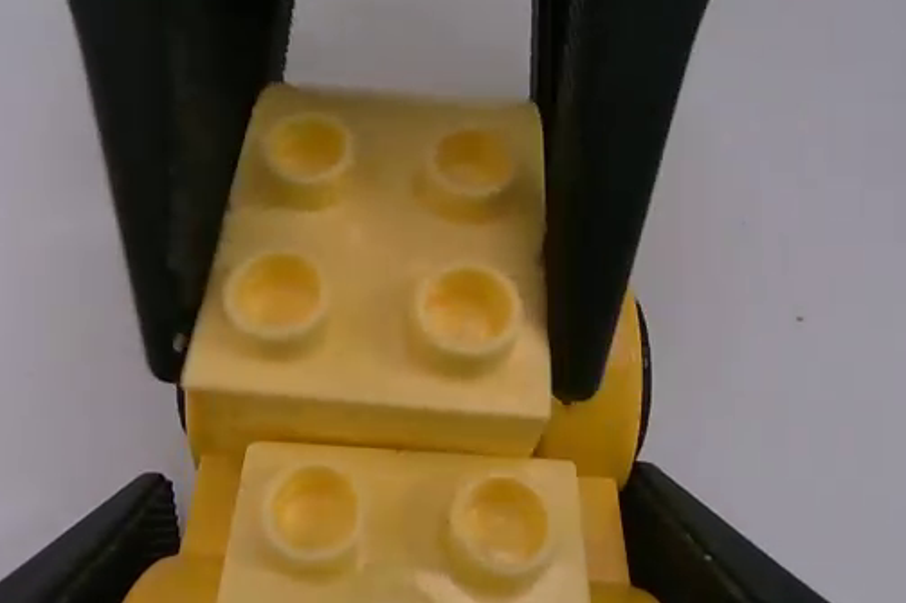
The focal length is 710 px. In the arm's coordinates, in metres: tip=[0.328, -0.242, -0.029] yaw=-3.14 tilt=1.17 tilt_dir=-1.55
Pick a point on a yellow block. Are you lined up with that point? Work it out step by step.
Yellow block: at (371, 314)
Where the gripper would land if lowered straight down: (393, 508)
Gap right in the image ~ 0.001 m
Gap up in the image ~ 0.003 m
Image right, in the arm's axes = (cos(yaw), sin(yaw)) = (cos(-3.14), sin(-3.14)) = (-1.000, -0.002)
Image up, in the arm's axes = (-sin(yaw), cos(yaw)) = (0.002, -1.000)
Move = gap right * image right + gap up * image up = 0.001 * (-1.000, -0.002) + 0.003 * (0.002, -1.000) = (-0.001, -0.003) m
New position = tip + move = (0.328, -0.242) + (-0.001, -0.003) = (0.327, -0.245) m
Length of the move = sqrt((-0.001)**2 + (-0.003)**2) = 0.003 m
Lined up (within 0.02 m)? 0.003 < 0.02, so yes
